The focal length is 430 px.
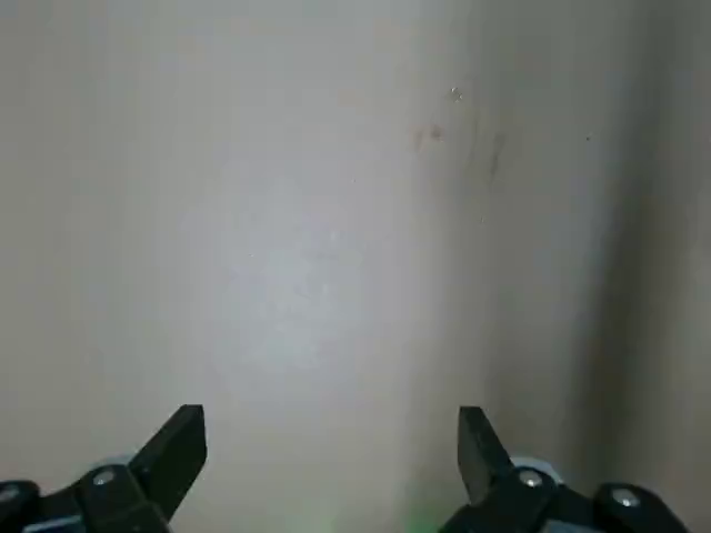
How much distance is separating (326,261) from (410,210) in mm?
133

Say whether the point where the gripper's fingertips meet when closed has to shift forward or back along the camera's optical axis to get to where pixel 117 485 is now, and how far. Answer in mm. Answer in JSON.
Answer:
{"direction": "back", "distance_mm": 62}

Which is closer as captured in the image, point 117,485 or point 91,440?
point 117,485

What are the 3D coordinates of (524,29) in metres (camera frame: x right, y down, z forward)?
(0.202, -0.294, 0.516)

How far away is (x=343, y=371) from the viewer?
62.6 cm

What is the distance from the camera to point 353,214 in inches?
22.67

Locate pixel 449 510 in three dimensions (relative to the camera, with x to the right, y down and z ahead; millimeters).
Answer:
(144, 372, 669)

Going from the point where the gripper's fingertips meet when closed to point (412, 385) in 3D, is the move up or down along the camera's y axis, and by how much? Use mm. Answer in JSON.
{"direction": "down", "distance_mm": 114}

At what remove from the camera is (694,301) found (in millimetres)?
579

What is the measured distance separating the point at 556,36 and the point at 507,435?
542mm

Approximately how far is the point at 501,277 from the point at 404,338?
157mm

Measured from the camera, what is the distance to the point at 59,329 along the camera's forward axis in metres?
0.63

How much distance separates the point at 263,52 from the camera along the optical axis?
53.6 centimetres

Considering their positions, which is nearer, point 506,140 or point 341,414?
point 506,140

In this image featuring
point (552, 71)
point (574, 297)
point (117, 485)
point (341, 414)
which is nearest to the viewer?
point (117, 485)

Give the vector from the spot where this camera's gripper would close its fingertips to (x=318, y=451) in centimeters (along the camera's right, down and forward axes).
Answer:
(-5.2, 22.3, 50.1)

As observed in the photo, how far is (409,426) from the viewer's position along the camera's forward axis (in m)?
0.64

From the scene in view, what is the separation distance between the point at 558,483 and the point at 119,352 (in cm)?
67.5

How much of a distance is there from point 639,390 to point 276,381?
1.716 ft

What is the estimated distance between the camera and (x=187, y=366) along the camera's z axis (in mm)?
637

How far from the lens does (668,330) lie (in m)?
0.59

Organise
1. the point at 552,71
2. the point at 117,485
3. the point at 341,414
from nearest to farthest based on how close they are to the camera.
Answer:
the point at 117,485 < the point at 552,71 < the point at 341,414

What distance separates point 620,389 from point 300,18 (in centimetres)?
66.1

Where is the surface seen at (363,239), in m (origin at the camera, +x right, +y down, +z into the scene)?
(0.009, -0.045, 0.583)

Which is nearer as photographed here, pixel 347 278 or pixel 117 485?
pixel 117 485

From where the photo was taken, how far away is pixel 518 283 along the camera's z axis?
58.5 cm

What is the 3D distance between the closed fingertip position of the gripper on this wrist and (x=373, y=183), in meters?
0.44
